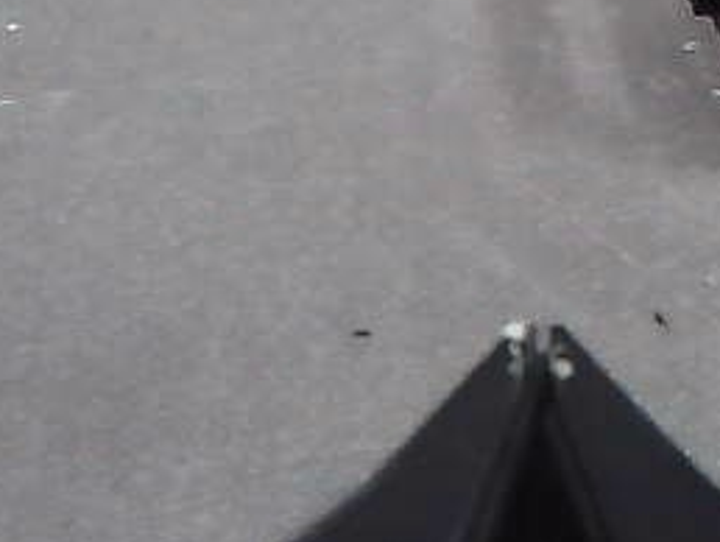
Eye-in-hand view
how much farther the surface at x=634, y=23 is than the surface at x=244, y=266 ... 8.0 cm
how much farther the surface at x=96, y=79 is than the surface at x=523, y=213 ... 7.4 cm
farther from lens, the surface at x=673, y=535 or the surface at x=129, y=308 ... the surface at x=129, y=308
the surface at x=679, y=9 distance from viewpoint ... 42.2 cm
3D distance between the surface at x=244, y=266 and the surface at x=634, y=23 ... 16.7 cm
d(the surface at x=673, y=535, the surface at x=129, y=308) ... 25.3 cm
